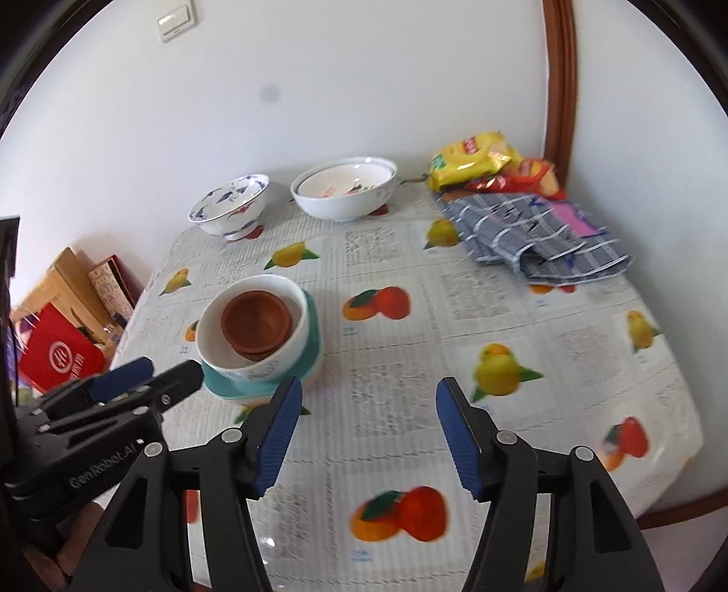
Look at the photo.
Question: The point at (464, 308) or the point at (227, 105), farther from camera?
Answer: The point at (227, 105).

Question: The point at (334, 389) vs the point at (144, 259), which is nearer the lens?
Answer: The point at (334, 389).

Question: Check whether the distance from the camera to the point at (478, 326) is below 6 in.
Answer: No.

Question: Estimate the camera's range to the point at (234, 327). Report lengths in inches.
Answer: 10.3 in.

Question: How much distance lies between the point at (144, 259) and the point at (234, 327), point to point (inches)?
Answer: 27.5 in.

